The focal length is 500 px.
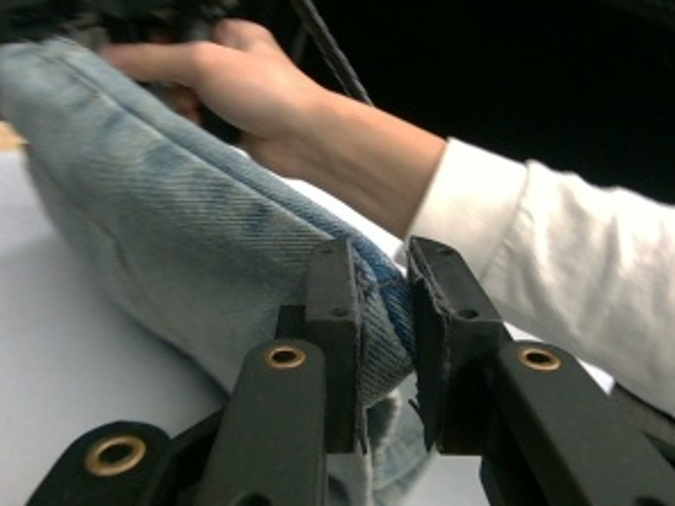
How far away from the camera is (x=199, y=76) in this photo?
25.3 centimetres

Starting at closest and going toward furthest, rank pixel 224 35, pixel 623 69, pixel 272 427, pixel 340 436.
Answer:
1. pixel 272 427
2. pixel 340 436
3. pixel 224 35
4. pixel 623 69

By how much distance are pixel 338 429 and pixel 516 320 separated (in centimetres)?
19.6

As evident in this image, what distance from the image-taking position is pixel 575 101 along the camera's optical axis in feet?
3.721

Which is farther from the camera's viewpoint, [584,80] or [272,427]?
[584,80]

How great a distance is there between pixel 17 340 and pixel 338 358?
0.280 meters

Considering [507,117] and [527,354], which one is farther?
[507,117]

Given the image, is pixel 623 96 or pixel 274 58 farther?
pixel 623 96

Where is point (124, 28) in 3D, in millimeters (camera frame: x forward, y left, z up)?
(271, 119, 125)

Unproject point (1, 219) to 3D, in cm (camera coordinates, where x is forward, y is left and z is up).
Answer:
(35.9, 24.7, 2.4)

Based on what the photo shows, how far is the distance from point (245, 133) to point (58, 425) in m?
0.183

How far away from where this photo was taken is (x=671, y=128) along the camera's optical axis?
1045 millimetres

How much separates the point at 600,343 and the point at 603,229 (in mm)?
57

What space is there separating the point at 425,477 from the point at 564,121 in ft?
3.523

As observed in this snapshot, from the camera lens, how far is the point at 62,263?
34.6 cm

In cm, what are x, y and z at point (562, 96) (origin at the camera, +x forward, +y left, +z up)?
(114.9, -52.6, 36.6)

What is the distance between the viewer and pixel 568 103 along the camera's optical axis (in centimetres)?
114.4

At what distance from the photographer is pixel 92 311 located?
323 millimetres

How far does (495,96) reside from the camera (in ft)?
4.072

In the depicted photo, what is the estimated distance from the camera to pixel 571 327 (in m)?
0.244

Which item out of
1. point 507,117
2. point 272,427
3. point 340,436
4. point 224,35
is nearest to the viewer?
point 272,427

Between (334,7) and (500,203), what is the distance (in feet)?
4.548

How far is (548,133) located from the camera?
1187mm
